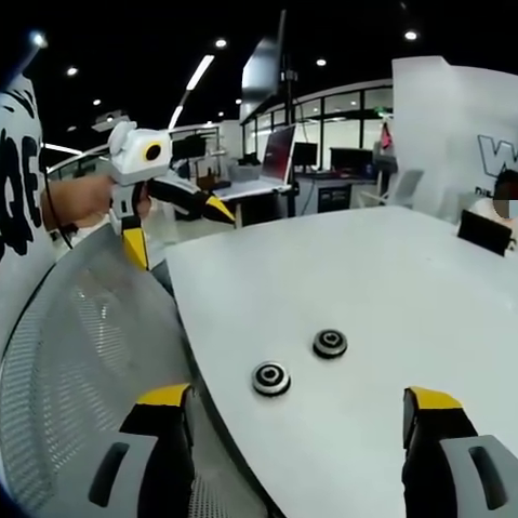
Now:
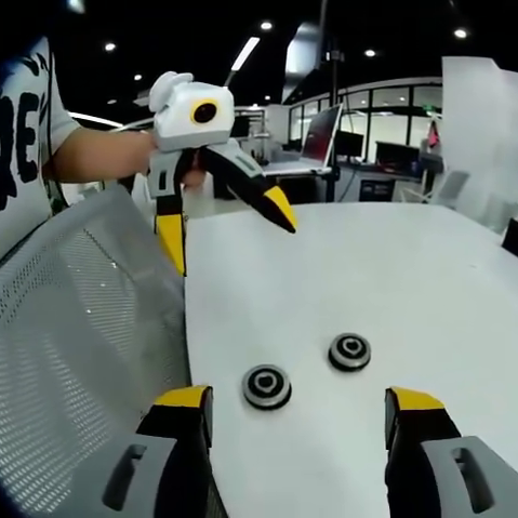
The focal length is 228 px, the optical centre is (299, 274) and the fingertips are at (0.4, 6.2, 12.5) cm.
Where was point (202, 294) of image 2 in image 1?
[195, 310]
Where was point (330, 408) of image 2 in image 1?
[322, 388]
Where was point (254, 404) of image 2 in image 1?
[262, 393]
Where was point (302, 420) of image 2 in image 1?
[303, 403]
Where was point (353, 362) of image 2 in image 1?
[333, 351]
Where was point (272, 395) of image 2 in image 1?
[275, 384]
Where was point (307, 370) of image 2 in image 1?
[298, 362]
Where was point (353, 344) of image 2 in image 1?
[331, 337]
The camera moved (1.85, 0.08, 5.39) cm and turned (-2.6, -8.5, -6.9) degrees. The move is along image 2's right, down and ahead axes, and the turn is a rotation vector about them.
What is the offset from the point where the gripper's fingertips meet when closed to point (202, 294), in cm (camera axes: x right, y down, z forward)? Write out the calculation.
Match in image 1: (195, 310)
Lens distortion: too large to triangulate
Estimated depth ~ 30.6 cm
Right of the camera ~ -13.9 cm
Down from the camera ~ 2.8 cm
From the fingertips = (right, down, depth) - fingertips = (-13.9, 2.8, 30.6) - (0.4, 6.2, 12.5) = (-14.3, -3.4, 18.1) cm
Between the fingers? no
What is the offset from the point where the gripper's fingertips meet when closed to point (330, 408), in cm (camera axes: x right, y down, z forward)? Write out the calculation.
Match in image 1: (322, 388)
Lens distortion: too large to triangulate
Estimated depth ~ 18.0 cm
Right of the camera ~ 2.8 cm
Down from the camera ~ 12.0 cm
From the fingertips = (right, down, depth) - fingertips = (2.8, 12.0, 18.0) - (0.4, 6.2, 12.5) = (2.4, 5.8, 5.5) cm
Between the fingers? no
